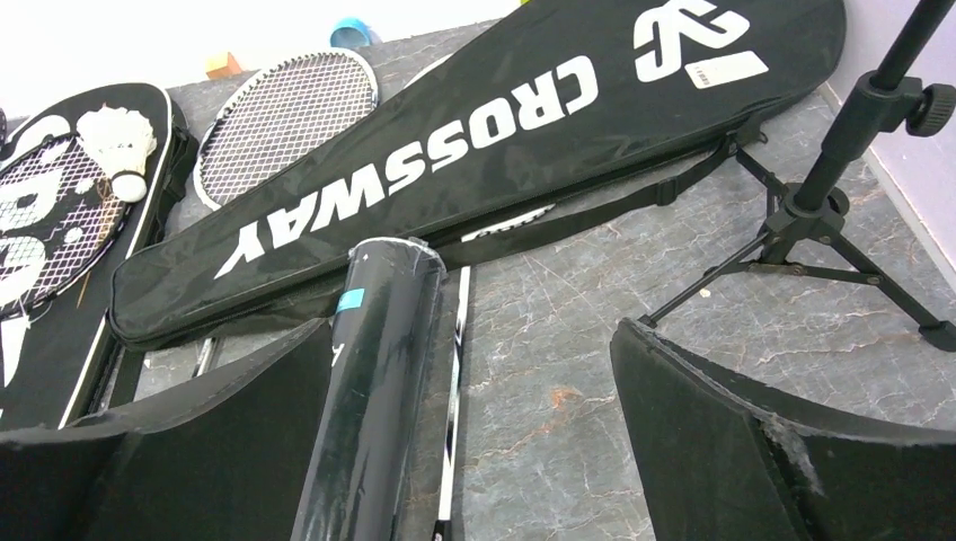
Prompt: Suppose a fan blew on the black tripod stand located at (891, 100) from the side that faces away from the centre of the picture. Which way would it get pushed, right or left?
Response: left

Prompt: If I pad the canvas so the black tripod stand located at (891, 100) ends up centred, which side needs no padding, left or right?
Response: left

